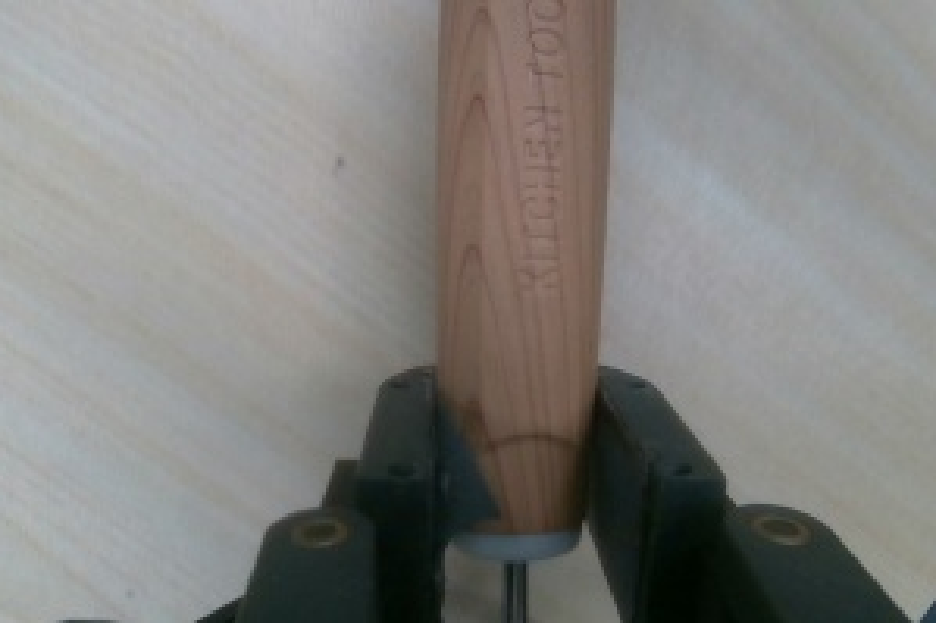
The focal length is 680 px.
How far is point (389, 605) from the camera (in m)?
0.079
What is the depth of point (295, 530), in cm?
7.0
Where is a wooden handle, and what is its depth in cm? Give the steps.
Location: (527, 48)
Edges: (439, 267), (599, 267)
Size in pixels = 599 - 439 = 160 px
True size ≈ 2.1 cm
Distance = focal length * true size / size in pixels = 680 * 2.1 / 160 = 8.9 cm
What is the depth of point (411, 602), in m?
0.078
